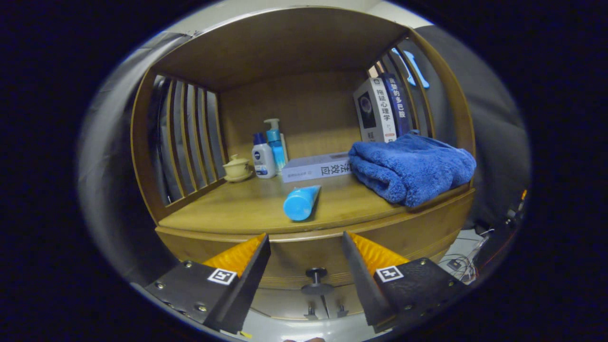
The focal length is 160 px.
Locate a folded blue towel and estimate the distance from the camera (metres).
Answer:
(411, 166), 0.145 metres

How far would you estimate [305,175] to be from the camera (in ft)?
1.093

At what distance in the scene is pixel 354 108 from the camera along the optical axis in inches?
17.69

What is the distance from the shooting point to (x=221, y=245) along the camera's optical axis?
0.503 ft

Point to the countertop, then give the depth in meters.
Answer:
[228,209], 0.232 meters

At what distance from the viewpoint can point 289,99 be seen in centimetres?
44.4

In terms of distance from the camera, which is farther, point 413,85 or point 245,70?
point 245,70

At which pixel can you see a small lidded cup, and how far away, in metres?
(237, 167), 0.398 metres

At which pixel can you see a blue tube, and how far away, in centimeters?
[301,202], 16.5 centimeters

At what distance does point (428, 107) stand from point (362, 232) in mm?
305

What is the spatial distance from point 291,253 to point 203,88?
54.7cm

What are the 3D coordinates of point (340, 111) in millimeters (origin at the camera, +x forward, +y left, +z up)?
(454, -109, 243)

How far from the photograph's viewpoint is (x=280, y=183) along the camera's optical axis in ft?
1.124

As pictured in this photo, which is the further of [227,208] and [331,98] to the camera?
[331,98]

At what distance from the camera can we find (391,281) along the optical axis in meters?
0.054

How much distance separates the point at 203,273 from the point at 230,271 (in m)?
0.018

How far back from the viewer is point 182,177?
10.46 inches

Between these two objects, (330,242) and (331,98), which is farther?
(331,98)

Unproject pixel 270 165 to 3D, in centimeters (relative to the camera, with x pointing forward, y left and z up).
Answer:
(39.8, 9.6, 3.5)

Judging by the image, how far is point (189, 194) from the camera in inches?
11.28

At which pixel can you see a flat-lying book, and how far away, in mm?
[316,167], 328 mm

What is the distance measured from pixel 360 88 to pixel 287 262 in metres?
0.472
